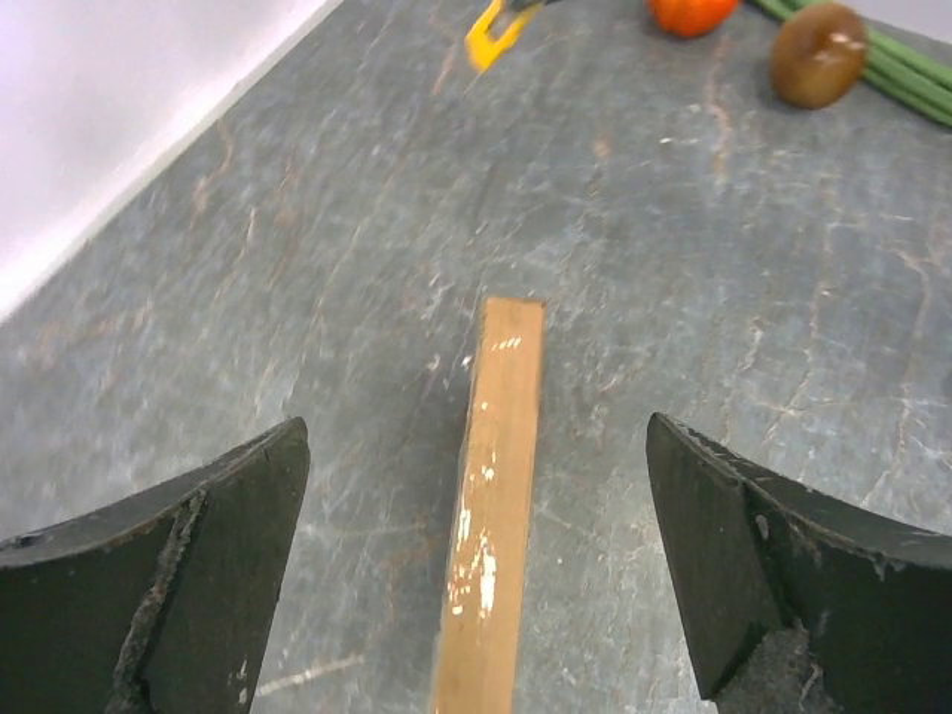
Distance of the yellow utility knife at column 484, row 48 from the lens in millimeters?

344mm

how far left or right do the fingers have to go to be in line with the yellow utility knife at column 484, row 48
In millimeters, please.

right 3mm

